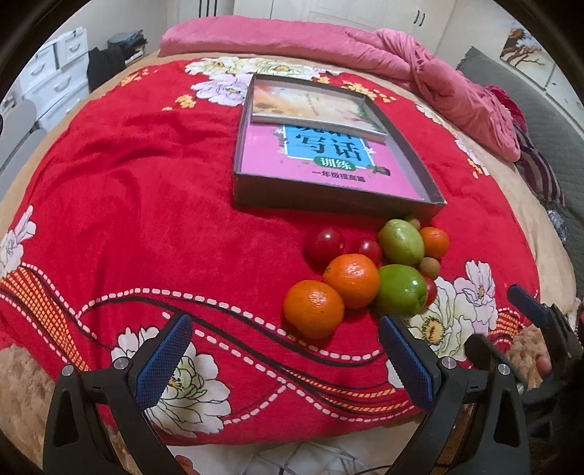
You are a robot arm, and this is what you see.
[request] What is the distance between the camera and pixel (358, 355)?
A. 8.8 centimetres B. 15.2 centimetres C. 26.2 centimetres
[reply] B
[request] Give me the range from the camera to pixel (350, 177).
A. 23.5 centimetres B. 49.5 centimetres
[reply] A
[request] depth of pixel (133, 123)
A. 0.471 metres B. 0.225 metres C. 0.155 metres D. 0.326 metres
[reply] B
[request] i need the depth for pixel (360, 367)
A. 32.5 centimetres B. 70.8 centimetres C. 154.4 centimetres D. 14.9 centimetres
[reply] D
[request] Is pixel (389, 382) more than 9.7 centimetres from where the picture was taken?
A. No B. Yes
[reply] B
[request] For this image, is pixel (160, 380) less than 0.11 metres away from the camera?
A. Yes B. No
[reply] A
